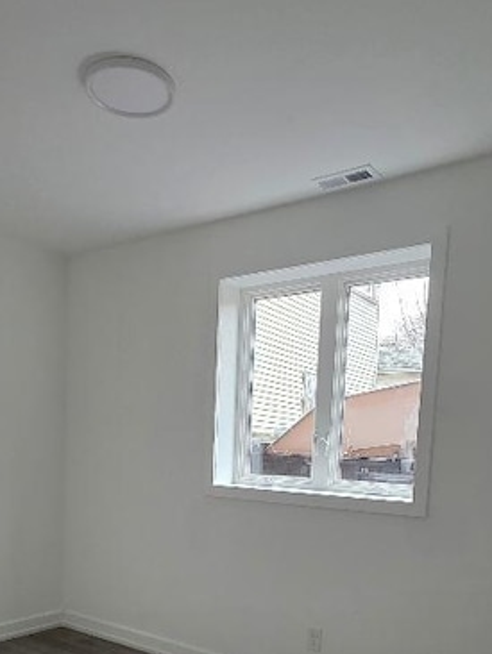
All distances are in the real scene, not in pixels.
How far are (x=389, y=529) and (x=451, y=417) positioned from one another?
1.88ft

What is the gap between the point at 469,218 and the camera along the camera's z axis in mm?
2737

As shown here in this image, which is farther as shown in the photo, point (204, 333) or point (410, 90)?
point (204, 333)

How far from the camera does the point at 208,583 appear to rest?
10.1ft

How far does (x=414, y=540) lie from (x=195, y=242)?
202cm

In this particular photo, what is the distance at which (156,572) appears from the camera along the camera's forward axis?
329 centimetres

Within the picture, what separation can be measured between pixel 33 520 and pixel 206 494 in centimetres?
134

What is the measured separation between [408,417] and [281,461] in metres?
0.75

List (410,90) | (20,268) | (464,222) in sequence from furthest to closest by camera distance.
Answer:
1. (20,268)
2. (464,222)
3. (410,90)

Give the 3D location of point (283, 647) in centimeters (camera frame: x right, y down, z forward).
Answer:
(20, 166, 273)

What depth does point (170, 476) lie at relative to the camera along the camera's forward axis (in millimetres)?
3361

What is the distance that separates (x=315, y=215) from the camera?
10.4ft

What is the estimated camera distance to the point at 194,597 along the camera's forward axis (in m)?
3.10

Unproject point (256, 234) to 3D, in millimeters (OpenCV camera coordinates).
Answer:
(43, -409, 3335)

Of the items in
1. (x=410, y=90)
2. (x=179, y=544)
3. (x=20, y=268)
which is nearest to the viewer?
(x=410, y=90)

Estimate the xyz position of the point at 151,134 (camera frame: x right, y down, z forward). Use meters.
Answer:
(-0.38, -0.69, 2.60)

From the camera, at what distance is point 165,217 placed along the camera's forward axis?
11.3 feet

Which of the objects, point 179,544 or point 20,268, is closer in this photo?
point 179,544

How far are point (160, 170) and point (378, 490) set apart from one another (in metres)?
1.77

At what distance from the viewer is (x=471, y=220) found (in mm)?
2733

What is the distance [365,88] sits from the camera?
2.29 m

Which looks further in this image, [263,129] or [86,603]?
[86,603]

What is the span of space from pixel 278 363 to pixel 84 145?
1386 mm
